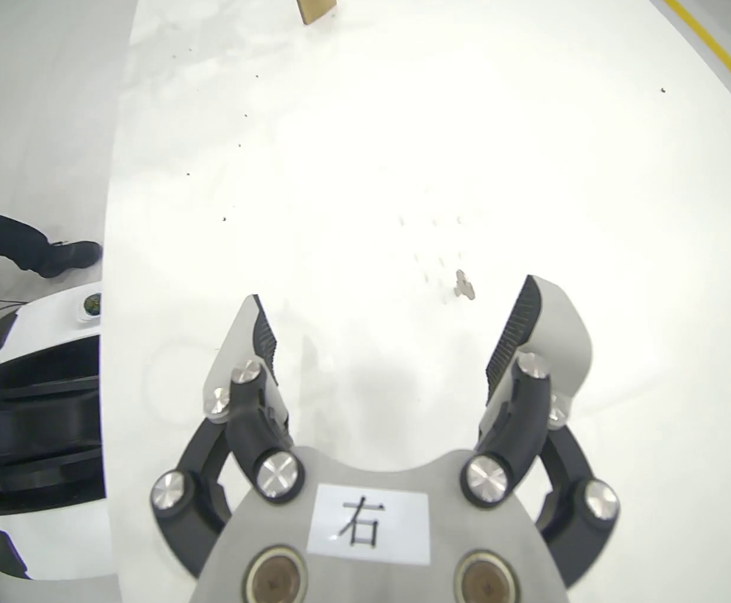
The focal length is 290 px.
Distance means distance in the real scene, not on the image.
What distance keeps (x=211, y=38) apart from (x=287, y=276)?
33.3cm

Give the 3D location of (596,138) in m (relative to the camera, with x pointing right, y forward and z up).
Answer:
(0.177, 0.194, 0.124)

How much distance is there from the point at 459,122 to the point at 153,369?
0.312 meters

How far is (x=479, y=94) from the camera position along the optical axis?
0.715 feet

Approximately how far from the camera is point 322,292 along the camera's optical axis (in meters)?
0.202

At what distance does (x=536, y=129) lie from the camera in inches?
8.00

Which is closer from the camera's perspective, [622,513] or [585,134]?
[622,513]

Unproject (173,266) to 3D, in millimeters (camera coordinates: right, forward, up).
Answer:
(-161, 231, 29)

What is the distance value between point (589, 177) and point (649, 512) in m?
0.215

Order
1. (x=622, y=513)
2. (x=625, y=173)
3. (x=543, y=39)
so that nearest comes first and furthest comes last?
(x=622, y=513) → (x=625, y=173) → (x=543, y=39)

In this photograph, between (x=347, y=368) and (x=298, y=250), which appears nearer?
(x=347, y=368)

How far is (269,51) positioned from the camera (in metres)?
0.272

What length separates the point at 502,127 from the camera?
0.682 ft

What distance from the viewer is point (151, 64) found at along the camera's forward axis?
305 mm

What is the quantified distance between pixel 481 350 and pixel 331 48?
0.316 metres

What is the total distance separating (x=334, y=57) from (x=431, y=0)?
0.122m

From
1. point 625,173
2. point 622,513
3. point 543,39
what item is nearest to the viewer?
point 622,513

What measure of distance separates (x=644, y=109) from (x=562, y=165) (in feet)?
0.309

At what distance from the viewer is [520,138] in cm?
20.3

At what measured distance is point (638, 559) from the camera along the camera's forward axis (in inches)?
5.47

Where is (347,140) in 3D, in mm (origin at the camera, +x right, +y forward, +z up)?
(-14, 228, 137)

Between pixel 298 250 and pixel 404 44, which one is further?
pixel 404 44

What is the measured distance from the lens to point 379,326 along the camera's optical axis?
0.191 m
